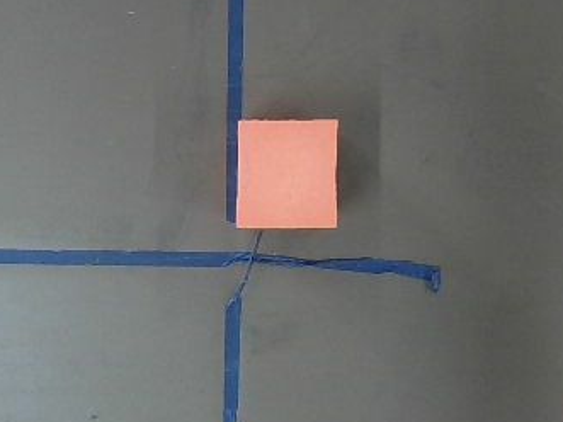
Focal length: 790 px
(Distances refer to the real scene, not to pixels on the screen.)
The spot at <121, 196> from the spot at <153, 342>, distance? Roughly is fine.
4 in
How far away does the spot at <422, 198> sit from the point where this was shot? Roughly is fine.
21 in
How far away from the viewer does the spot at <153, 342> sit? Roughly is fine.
21 in
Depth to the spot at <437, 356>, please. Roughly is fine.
21 in
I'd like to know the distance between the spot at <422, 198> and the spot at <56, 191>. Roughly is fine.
9 in
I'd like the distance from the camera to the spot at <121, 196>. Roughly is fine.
20 in
